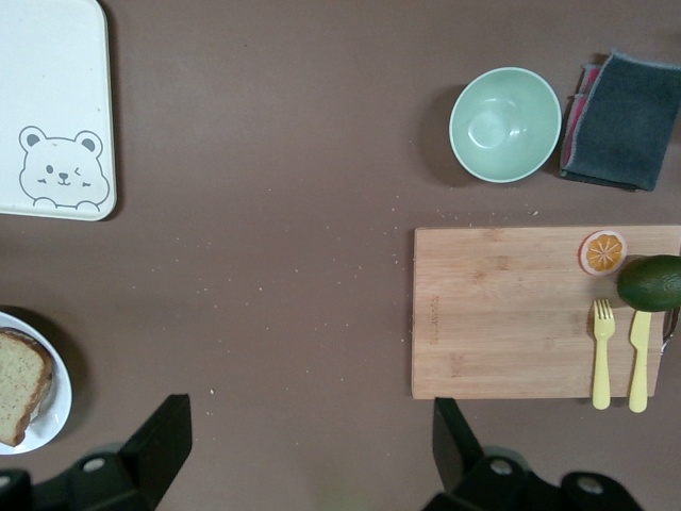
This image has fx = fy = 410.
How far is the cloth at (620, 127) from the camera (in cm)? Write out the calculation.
Real size ≈ 14.1 cm
Endpoints: (607, 184), (636, 59)
Size in pixels = √((636 − 607)² + (184 − 59)²) = 128 px
Distance = focal length × real size / size in pixels = 410 × 14.1 / 128 = 45.2 cm
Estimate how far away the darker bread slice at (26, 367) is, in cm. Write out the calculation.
Real size ≈ 12.9 cm
Endpoints: (26, 333), (26, 428)
Size in pixels = 428 − 333 = 95 px
Distance = focal length × real size / size in pixels = 410 × 12.9 / 95 = 55.7 cm
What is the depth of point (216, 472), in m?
0.622
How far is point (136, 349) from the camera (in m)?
0.579
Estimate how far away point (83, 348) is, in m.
0.582
